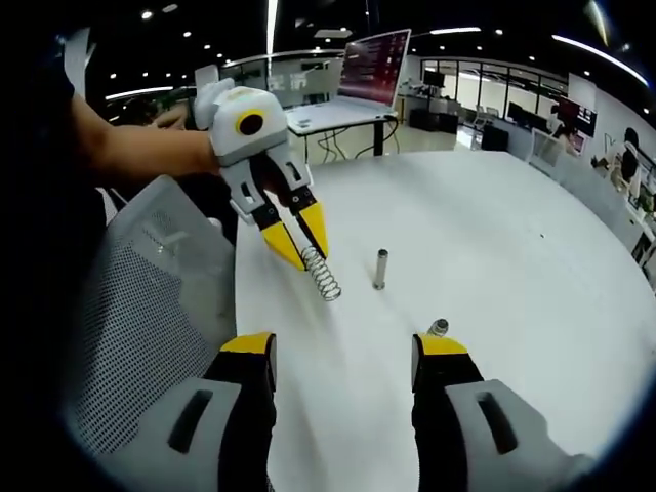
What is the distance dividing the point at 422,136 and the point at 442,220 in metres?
4.309

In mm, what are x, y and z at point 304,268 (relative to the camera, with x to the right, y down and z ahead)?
(-27, 21, 181)

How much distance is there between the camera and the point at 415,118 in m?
4.005

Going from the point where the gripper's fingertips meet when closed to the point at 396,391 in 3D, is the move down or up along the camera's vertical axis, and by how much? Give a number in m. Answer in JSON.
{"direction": "down", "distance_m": 0.080}

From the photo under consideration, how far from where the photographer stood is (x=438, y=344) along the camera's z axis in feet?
0.284

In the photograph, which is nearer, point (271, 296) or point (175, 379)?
point (175, 379)

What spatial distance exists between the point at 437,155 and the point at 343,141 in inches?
107.73

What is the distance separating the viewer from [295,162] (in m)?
0.202

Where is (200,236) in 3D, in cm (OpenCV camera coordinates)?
(-20.5, -1.0, 28.2)

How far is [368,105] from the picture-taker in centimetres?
50.6

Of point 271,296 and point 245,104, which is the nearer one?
point 245,104

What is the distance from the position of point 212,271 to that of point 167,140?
0.667 ft

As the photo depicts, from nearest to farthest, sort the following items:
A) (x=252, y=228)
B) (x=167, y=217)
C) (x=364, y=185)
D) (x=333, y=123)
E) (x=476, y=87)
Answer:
(x=167, y=217) → (x=252, y=228) → (x=333, y=123) → (x=364, y=185) → (x=476, y=87)

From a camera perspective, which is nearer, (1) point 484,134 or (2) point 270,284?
(2) point 270,284

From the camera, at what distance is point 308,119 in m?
0.471

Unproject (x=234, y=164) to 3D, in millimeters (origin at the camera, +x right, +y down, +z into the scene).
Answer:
(-101, -78, 189)

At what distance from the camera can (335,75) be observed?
3959 mm

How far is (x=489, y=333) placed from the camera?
0.197 m

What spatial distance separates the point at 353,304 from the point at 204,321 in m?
0.187

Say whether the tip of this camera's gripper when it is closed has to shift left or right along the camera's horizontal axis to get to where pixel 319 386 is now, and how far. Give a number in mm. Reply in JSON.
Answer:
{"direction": "left", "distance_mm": 21}

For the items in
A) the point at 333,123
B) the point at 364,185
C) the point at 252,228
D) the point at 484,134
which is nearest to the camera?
the point at 252,228

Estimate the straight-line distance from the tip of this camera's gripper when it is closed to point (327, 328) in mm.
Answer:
108

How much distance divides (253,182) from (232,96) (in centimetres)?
8.6

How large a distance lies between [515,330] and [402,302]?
16.3cm

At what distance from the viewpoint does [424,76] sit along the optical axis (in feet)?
11.076

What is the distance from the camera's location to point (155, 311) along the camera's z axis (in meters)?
0.158

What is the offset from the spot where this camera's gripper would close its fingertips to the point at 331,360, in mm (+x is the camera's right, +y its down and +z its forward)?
(-9, 57, 74)
